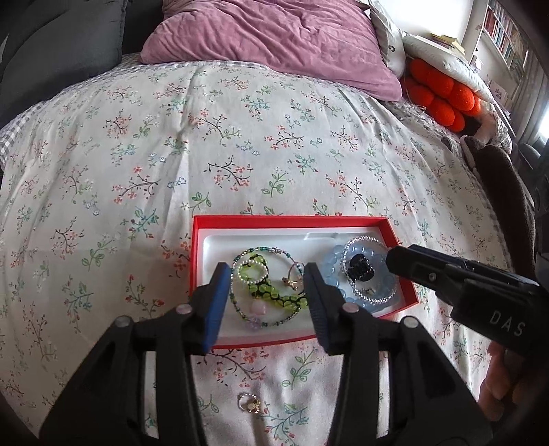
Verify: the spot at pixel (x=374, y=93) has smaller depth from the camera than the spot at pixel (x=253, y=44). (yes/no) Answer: No
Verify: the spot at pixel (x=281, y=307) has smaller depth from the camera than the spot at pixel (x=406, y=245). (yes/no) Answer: Yes
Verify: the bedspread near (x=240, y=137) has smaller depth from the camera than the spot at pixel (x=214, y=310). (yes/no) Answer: No
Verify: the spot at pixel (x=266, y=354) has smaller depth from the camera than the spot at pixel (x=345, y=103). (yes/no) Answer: Yes
